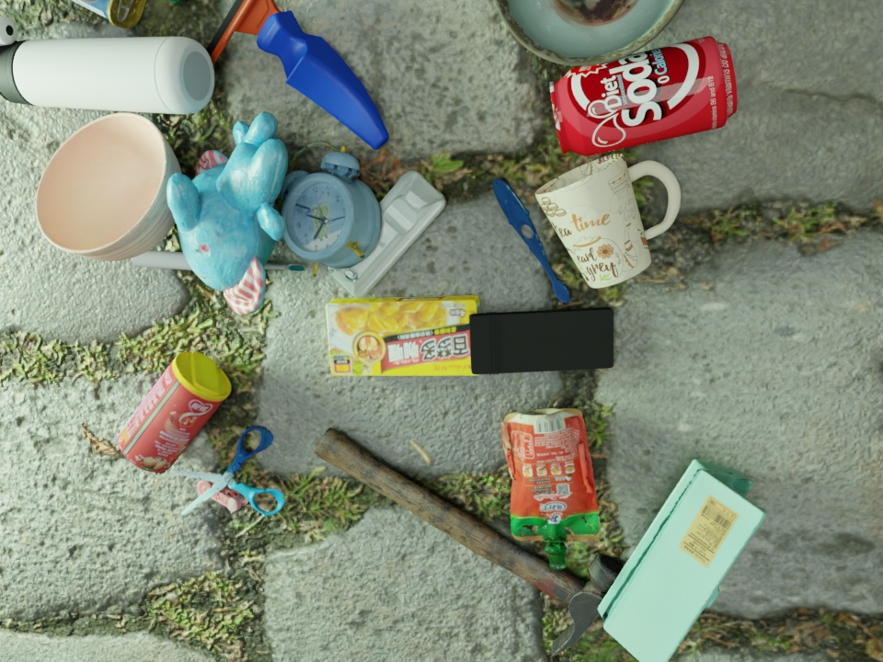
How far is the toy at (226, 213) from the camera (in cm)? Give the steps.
Opposite edges: (262, 112), (249, 314)
True size across the view ≈ 18.4 cm
Size in the image = √((262 - 249)² + (314 - 112)²) = 202 px
Focal length ≈ 840 px
Distance from the camera = focal length · true size / size in the image = 840 · 18.4 / 202 = 76.5 cm
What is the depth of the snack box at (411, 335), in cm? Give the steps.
Opposite edges: (328, 335), (470, 335)
True size across the view ≈ 13.9 cm
Size in the image = 470 - 328 = 142 px
Distance from the camera = focal length · true size / size in the image = 840 · 13.9 / 142 = 82.2 cm
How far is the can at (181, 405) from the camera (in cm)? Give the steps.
Opposite edges: (214, 361), (132, 463)
True size across the view ≈ 13.8 cm
Size in the image = √((214 - 132)² + (463 - 361)²) = 131 px
Distance from the camera = focal length · true size / size in the image = 840 · 13.8 / 131 = 88.5 cm
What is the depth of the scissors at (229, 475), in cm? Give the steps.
Opposite edges: (185, 507), (283, 507)
True size across the view ≈ 10.5 cm
Size in the image = 283 - 185 = 98 px
Distance from the camera = focal length · true size / size in the image = 840 · 10.5 / 98 = 90.0 cm
